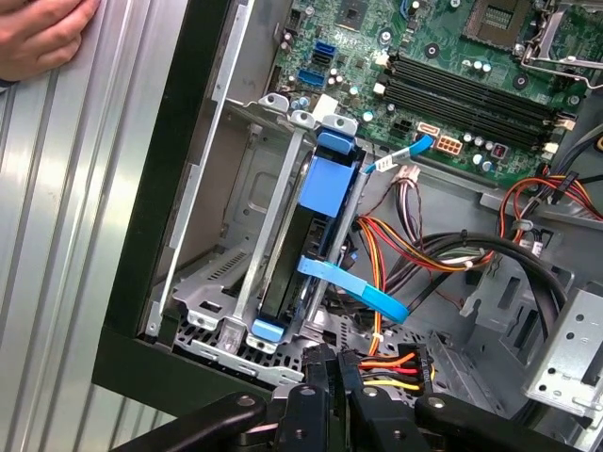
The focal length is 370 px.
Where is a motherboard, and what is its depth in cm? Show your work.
Pixel: (415, 68)
Edge pixels: (287, 20), (577, 110)
Span in pixels = √((577 - 287)² + (110 - 20)²) = 304 px
True span ≈ 24.6 cm
Distance from the camera = focal length · true span / span in pixels = 370 · 24.6 / 304 = 29.9 cm
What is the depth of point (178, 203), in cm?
18.6
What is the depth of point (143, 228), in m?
0.184
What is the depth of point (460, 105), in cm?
30.0
